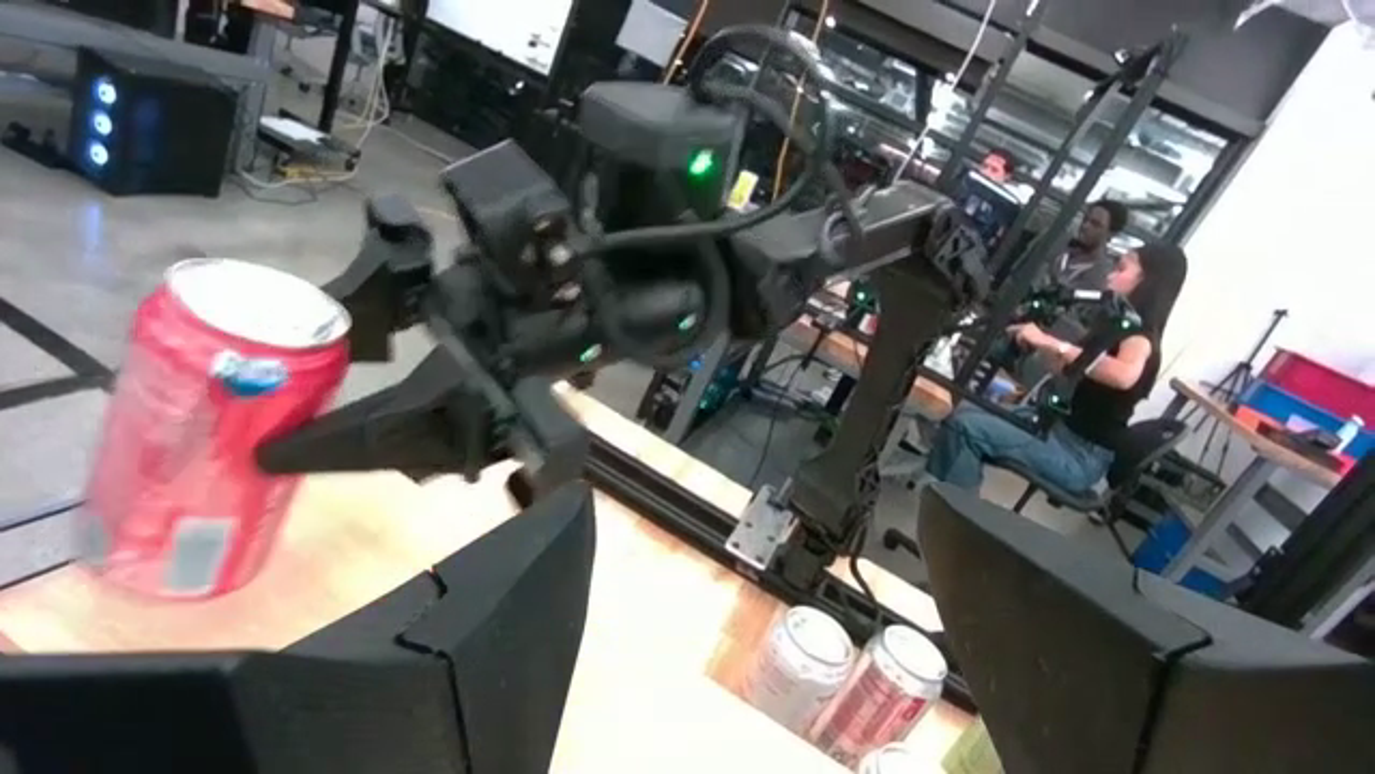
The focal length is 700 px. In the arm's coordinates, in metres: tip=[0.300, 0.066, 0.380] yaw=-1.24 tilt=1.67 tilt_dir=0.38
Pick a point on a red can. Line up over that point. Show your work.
Red can: at (237, 364)
Spot straight below the gripper: below the image
Error right in the image ≈ -0.144 m
Error up in the image ≈ 0.119 m
Image right, in the arm's axes = (cos(yaw), sin(yaw)) = (cos(-1.24), sin(-1.24)) = (0.325, -0.946)
Image up, in the arm's axes = (-sin(yaw), cos(yaw)) = (0.946, 0.325)
Move = error right × image right + error up × image up = -0.144 × (0.325, -0.946) + 0.119 × (0.946, 0.325) = (0.066, 0.175) m
Goal = tip + move = (0.300, 0.066) + (0.066, 0.175) = (0.366, 0.241) m
Length of the move = √(0.066² + 0.175²) = 0.187 m
Lined up before moving (within 0.02 m)? 0.187 ≥ 0.02, so no
